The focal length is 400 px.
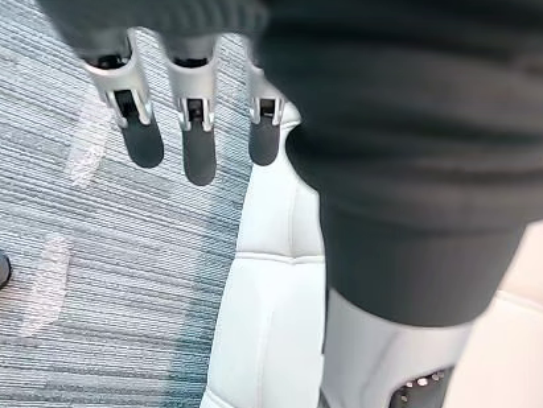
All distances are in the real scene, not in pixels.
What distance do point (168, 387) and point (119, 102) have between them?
0.529m

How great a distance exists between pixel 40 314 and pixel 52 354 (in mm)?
55

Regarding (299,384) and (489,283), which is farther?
(299,384)

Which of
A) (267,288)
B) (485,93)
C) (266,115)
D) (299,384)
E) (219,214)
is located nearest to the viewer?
(485,93)

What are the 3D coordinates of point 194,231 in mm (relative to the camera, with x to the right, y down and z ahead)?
(-120, 44, 623)

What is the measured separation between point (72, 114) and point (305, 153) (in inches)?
23.26

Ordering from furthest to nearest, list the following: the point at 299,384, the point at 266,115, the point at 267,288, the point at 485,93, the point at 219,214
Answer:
the point at 219,214
the point at 267,288
the point at 299,384
the point at 266,115
the point at 485,93

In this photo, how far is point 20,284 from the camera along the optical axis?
50.5 centimetres

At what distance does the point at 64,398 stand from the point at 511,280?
1.828 feet

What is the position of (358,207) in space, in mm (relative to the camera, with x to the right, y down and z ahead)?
(13, 1, 62)

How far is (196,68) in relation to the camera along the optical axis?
0.138 meters

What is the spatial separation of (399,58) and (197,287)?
58.9 cm

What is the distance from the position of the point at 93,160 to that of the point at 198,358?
0.329 m

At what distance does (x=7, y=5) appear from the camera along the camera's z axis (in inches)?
21.84

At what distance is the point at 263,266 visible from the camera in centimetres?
54.1

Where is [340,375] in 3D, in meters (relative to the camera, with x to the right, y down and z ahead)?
(0.013, 0.033, 0.073)

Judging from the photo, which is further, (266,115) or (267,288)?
(267,288)

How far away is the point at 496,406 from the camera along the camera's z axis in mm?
355

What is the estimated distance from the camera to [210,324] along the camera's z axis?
607mm

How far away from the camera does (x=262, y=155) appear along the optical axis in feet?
0.605

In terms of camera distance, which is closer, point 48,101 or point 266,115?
point 266,115

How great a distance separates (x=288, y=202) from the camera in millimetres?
536

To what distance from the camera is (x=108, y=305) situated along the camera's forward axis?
0.548 metres
